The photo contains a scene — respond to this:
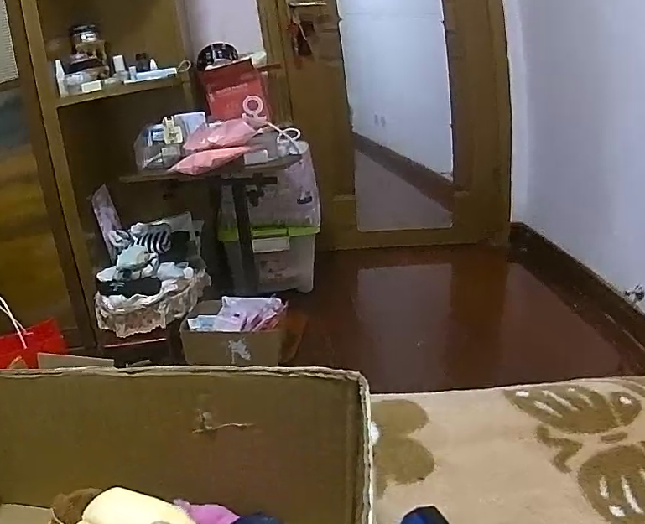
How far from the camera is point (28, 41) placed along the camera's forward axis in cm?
100.8

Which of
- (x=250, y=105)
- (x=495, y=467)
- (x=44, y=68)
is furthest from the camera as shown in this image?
(x=250, y=105)

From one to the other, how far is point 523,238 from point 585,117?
2.051ft

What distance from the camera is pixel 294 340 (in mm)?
1291

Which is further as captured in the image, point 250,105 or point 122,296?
point 250,105

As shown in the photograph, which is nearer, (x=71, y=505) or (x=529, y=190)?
(x=71, y=505)

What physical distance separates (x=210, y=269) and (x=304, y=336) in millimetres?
340

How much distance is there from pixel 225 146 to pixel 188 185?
438 mm

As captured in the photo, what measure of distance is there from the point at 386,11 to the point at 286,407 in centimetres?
182.0

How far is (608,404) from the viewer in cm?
35.7

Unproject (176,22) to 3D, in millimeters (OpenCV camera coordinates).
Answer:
(-353, -679, 1291)

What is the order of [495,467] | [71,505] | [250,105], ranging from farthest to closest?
[250,105] > [495,467] > [71,505]

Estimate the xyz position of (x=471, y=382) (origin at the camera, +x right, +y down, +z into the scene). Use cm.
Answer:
(38.0, 27.8, 123.0)

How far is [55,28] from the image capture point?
110.0cm

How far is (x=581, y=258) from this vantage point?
1.633 metres

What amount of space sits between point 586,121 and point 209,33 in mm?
1250

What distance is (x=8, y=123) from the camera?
115.5 cm

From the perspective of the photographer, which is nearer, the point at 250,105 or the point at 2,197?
the point at 2,197

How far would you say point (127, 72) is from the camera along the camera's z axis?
1.273 meters

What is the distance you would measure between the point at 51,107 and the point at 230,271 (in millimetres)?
678

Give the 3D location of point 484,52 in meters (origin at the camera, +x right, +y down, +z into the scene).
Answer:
(0.645, -0.794, 1.783)

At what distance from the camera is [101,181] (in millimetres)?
1317

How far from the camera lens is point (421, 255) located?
1.997 meters
